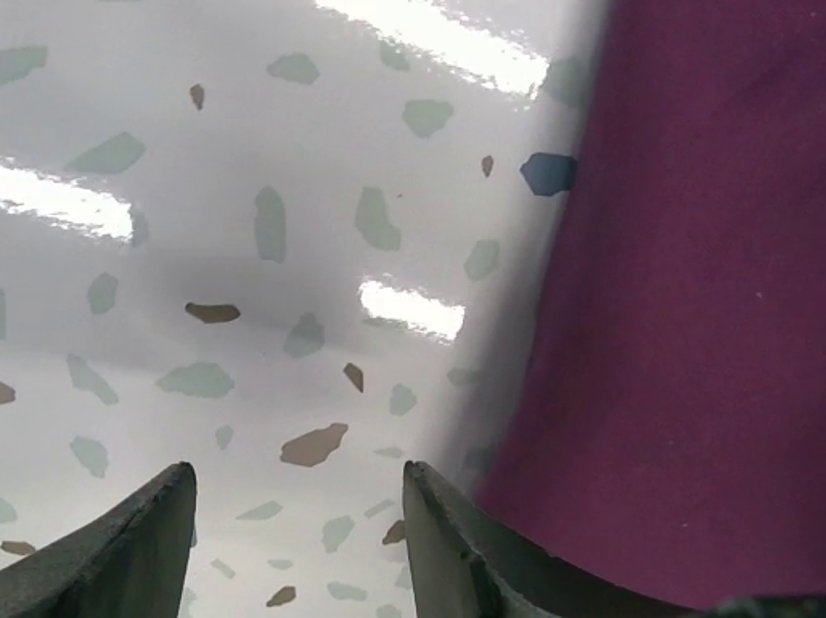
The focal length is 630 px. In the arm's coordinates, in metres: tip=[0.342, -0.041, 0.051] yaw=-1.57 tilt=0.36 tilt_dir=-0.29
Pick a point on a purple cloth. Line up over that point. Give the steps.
Purple cloth: at (669, 458)
Where the gripper would land: (290, 390)
Error right in the picture: about 0.099 m
Error up in the picture: about -0.008 m
Picture right, in the arm's axes = (cos(yaw), sin(yaw)) = (cos(-1.57), sin(-1.57)) = (0.001, -1.000)
Picture up, in the arm's axes = (-sin(yaw), cos(yaw)) = (1.000, 0.001)
Move = error right * picture right + error up * picture up = 0.099 * (0.001, -1.000) + (-0.008) * (1.000, 0.001) = (-0.008, -0.099) m
Target = tip + move = (0.342, -0.041) + (-0.008, -0.099) = (0.334, -0.140) m
Length of the move = sqrt((-0.008)^2 + (-0.099)^2) = 0.099 m
Lined up already (within 0.02 m)? 0.099 >= 0.02, so no
